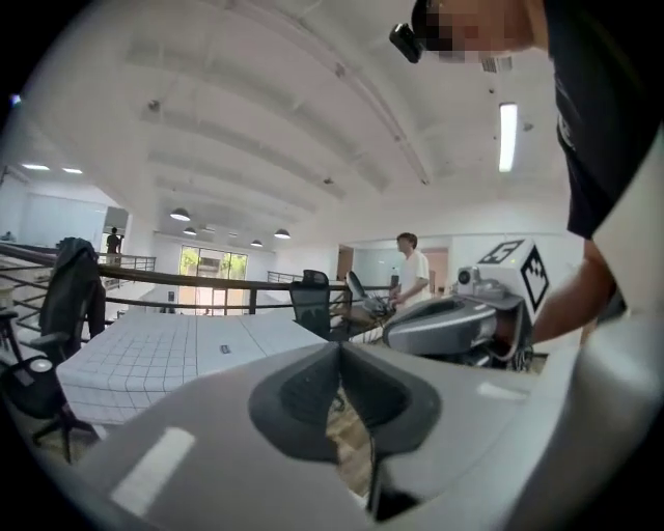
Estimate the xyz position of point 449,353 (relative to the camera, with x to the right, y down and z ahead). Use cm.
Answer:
(9.4, 7.3, 10.2)

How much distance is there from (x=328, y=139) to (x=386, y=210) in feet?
6.50

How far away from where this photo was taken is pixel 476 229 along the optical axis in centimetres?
220.0

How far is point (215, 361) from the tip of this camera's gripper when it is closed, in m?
0.66

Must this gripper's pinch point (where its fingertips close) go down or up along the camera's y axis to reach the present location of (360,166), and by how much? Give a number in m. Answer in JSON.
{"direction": "up", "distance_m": 2.049}

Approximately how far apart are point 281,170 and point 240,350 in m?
3.60

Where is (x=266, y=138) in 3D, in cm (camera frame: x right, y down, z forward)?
(-125.1, -229.0, 223.6)

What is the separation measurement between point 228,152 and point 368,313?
380.9 centimetres

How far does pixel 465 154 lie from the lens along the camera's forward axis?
1892 millimetres

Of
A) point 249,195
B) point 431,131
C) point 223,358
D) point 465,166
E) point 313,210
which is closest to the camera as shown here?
point 223,358

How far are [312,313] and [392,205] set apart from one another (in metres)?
3.08

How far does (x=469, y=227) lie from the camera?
2296mm

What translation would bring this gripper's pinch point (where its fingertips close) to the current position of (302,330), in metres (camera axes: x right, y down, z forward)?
(-0.222, 0.374, 0.852)

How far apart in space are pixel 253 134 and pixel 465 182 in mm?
4058

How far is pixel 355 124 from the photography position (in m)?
1.93

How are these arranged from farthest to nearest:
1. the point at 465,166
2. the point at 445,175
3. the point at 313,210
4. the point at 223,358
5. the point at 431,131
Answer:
1. the point at 313,210
2. the point at 445,175
3. the point at 465,166
4. the point at 431,131
5. the point at 223,358

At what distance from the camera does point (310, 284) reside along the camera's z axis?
1463 millimetres

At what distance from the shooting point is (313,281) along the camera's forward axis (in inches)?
58.45

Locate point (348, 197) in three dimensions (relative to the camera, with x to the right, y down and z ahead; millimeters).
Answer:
(352, -1870, 4132)

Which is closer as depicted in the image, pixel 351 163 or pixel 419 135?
pixel 419 135

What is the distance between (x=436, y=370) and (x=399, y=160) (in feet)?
11.13

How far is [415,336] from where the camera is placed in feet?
0.37

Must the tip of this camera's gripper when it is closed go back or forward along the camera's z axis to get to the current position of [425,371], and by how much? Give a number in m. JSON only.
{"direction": "back", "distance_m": 0.056}

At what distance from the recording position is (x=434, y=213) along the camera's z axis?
2778 mm

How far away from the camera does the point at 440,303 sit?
16.4 centimetres

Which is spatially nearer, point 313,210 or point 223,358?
point 223,358

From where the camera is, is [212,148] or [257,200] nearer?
[212,148]
